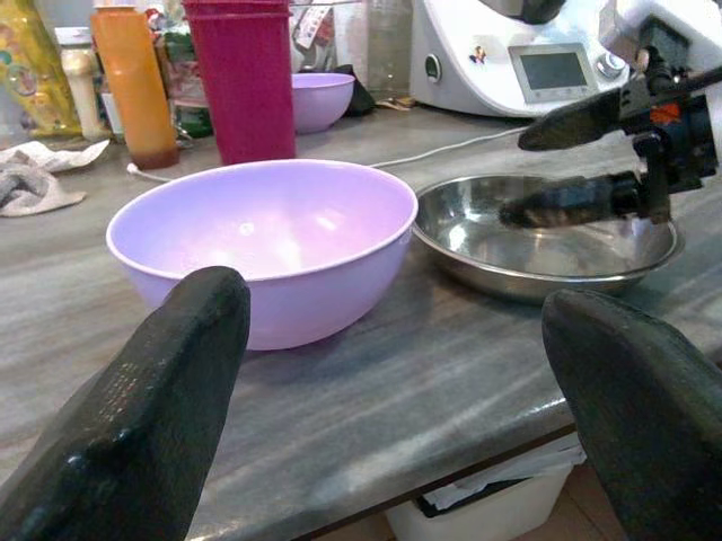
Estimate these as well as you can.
Distance to the spot at column 226, row 209 exceeds distance to the spot at column 326, row 349 by how much?
A) 2.6cm
B) 4.8cm
-> B
Compute the depth of the spot at column 405, row 317 in camera coordinates.
A) 13.5cm
B) 24.3cm
-> B
Identify whichever of the spot at column 489, row 151 and the spot at column 207, row 287 lies farther from the camera.
A) the spot at column 207, row 287
B) the spot at column 489, row 151
-> B
I'd like to know which is nearer the camera: the spot at column 99, row 123 or the spot at column 248, row 198.
A) the spot at column 248, row 198
B) the spot at column 99, row 123
-> A
Any idea how far the spot at column 405, row 317 is from the spot at column 326, row 349?
A) 2.6cm
B) 4.8cm
-> B
From the spot at column 207, row 287, how far is the spot at column 226, row 209?
A) 6.3cm
B) 34.9cm
C) 19.7cm
D) 11.1cm
-> C
